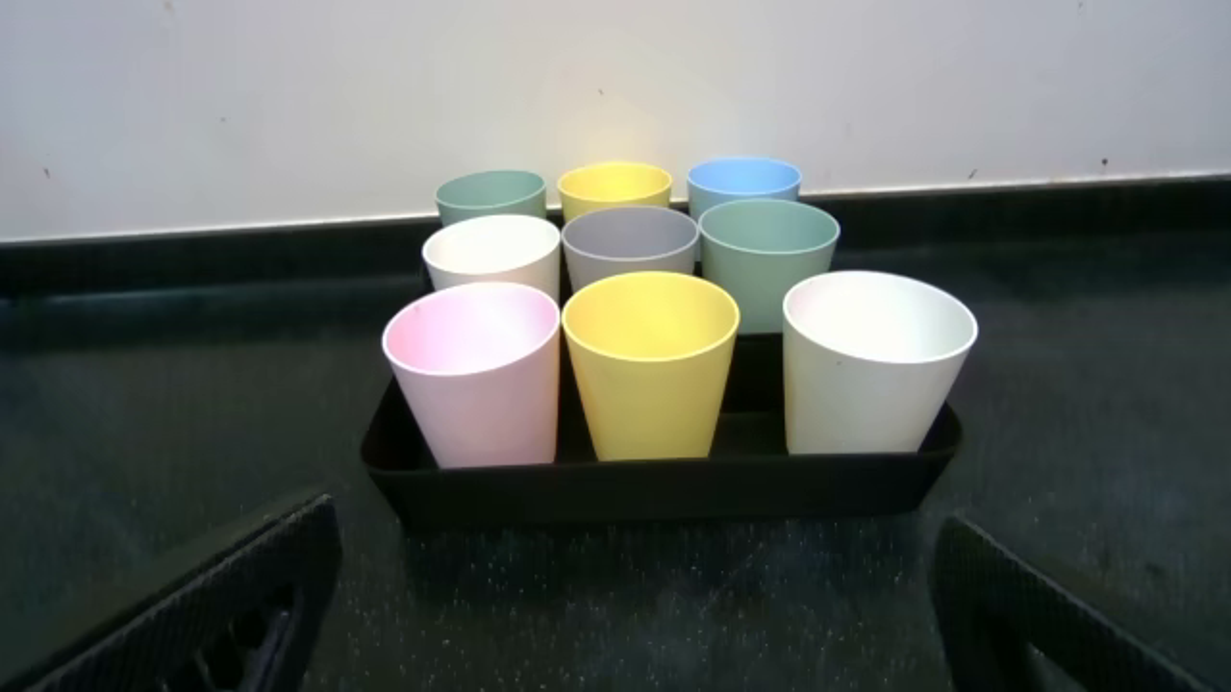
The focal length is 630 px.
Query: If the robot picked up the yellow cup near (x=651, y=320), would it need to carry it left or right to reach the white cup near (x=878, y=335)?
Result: right
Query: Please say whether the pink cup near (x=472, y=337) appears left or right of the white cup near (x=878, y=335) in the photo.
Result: left
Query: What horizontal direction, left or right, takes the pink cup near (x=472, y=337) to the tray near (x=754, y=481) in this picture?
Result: right
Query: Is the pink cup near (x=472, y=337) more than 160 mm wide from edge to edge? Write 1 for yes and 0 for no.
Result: 0
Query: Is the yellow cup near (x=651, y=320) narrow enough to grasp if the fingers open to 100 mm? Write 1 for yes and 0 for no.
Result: 1
